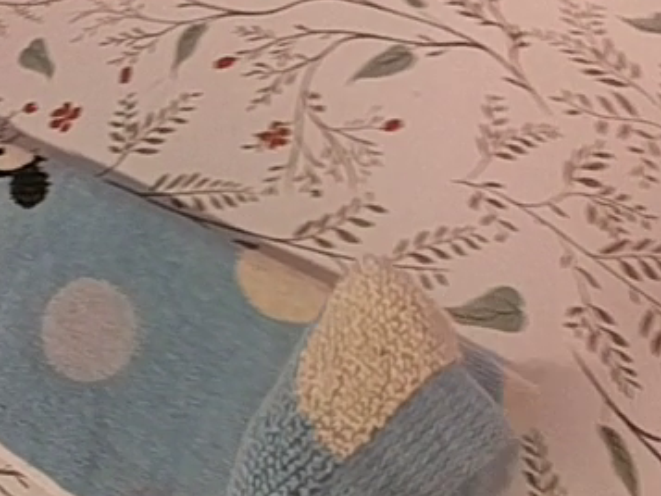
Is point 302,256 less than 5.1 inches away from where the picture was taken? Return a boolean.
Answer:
false
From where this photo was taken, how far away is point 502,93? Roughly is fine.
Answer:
~27 centimetres
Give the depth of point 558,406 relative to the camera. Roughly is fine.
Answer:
~23 centimetres
